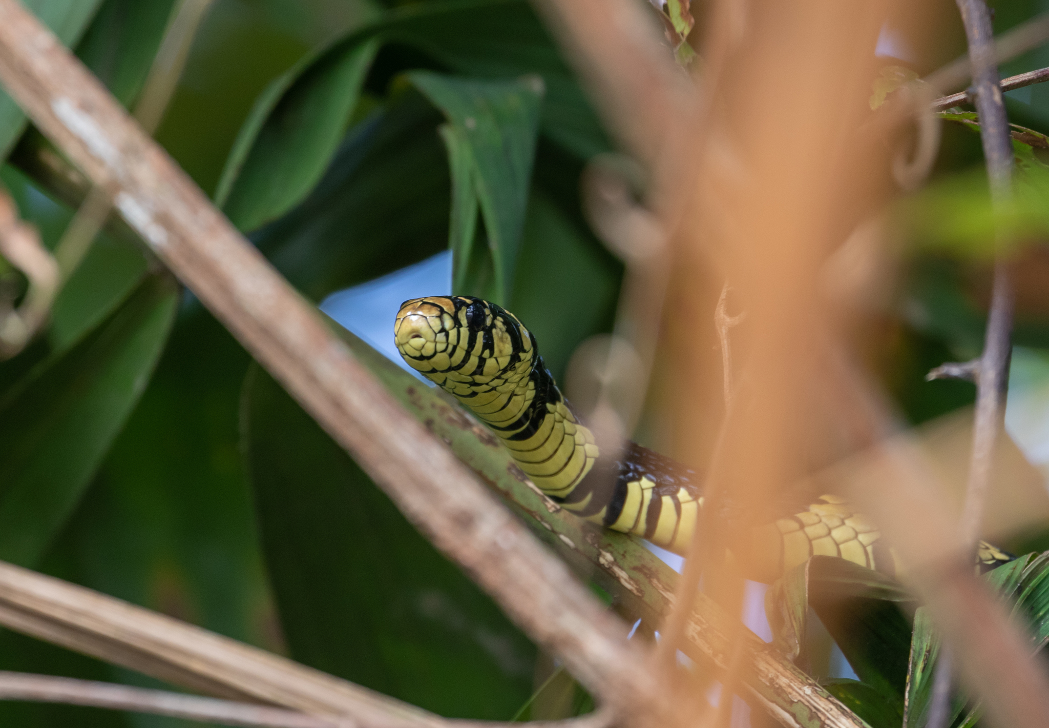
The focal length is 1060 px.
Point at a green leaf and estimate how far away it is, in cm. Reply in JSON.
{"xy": [372, 575], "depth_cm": 51.3}
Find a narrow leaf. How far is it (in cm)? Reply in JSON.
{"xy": [492, 158], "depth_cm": 44.8}
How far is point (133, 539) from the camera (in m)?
0.519
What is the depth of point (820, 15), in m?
0.179
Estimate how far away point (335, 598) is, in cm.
50.3
